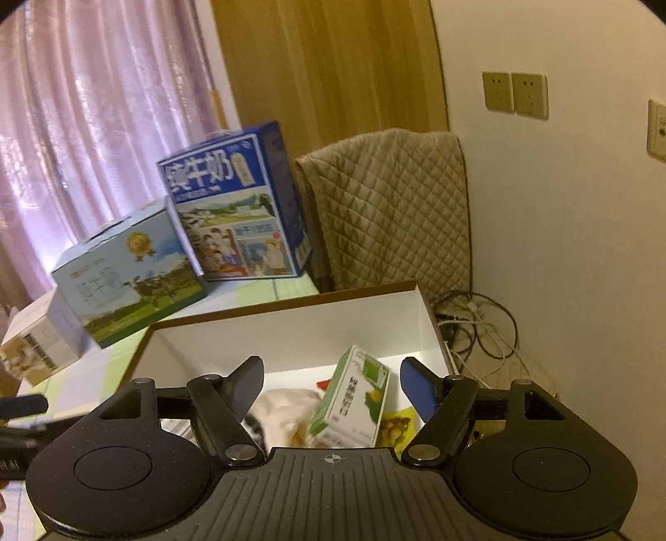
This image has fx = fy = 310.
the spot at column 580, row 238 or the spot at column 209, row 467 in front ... The spot at column 209, row 467.
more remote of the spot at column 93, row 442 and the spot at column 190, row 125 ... The spot at column 190, row 125.
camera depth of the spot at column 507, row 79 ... 454 mm.
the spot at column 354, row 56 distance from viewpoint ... 536 mm.
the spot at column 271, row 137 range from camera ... 464 mm.
